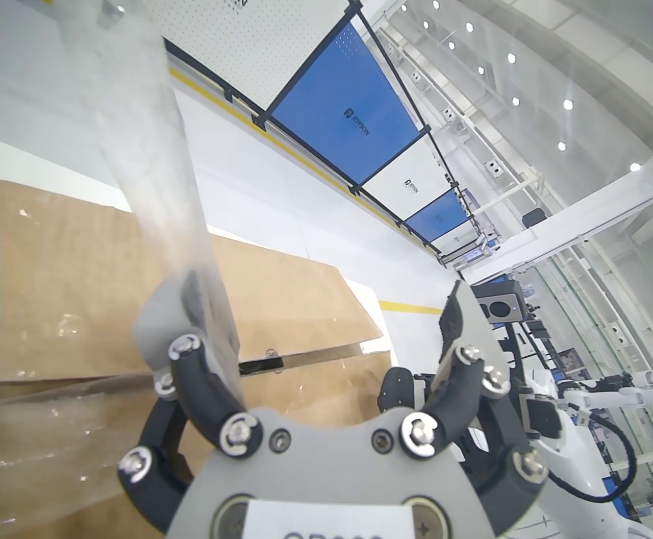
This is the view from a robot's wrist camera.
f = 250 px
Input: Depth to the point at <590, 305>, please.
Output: 19.1 feet
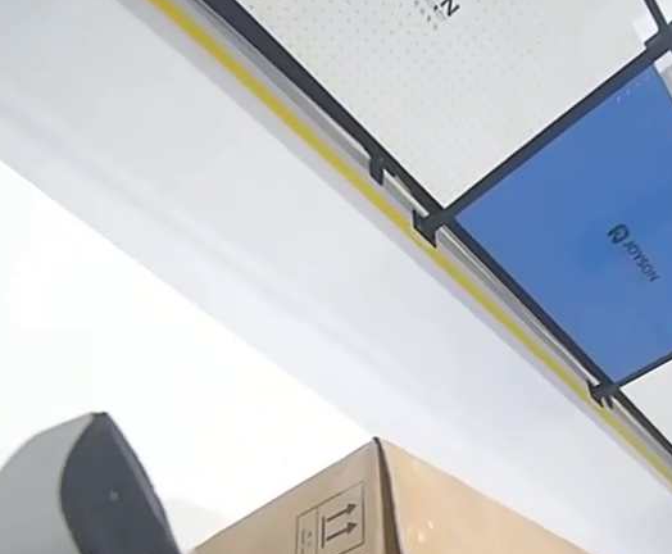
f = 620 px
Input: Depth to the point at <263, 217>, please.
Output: 6.1 feet
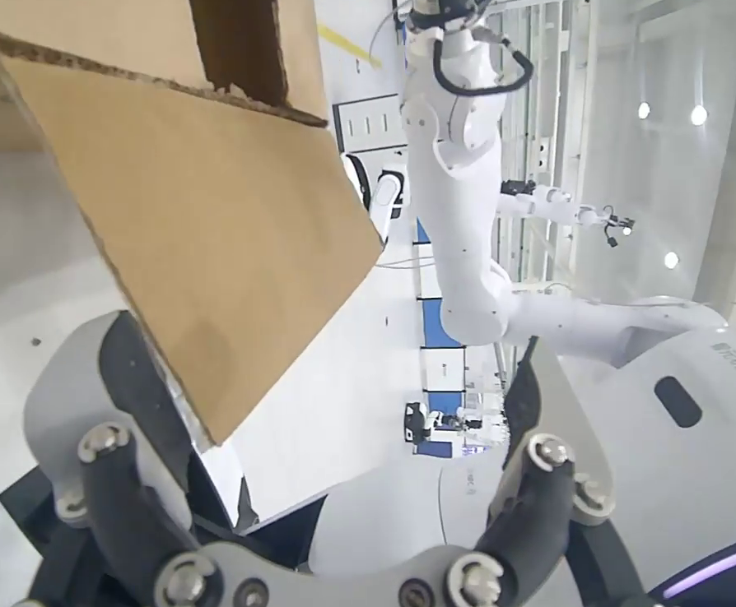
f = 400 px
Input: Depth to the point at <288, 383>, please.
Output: 7.0 feet
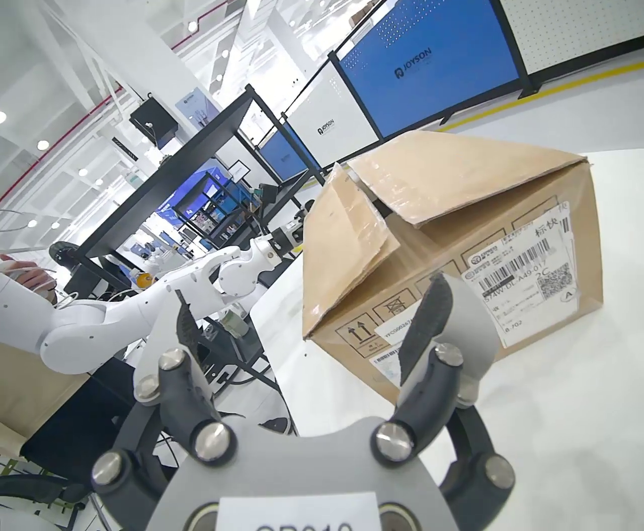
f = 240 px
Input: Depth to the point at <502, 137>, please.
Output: 4.9 feet
